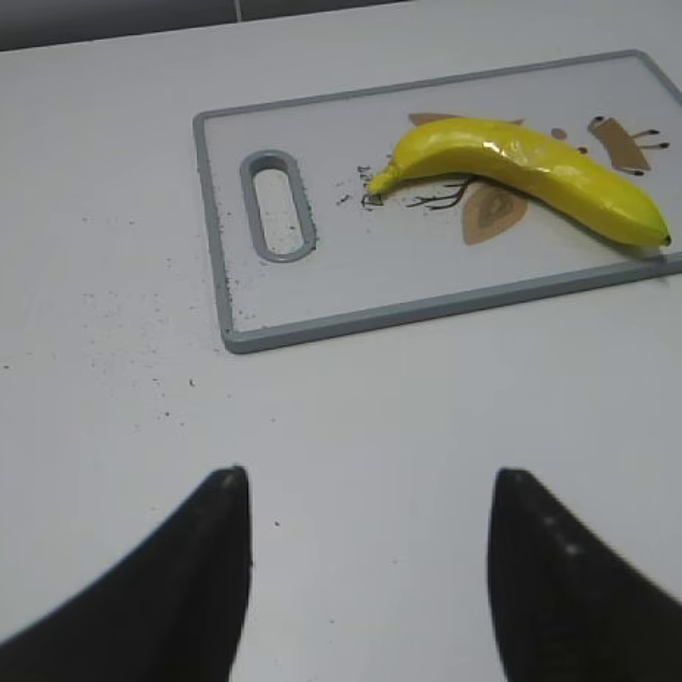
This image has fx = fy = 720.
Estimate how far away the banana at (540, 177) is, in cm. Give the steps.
Actual span ≈ 15.7 cm
Opposite edges: (394, 149), (651, 199)
Span in pixels = √((651 − 394)² + (199 − 149)²) = 262 px
Depth = focal length × actual span ÷ span in pixels = 720 × 15.7 ÷ 262 = 43.1 cm
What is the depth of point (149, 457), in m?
0.360
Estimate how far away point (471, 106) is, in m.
0.523
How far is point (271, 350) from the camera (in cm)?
40.0
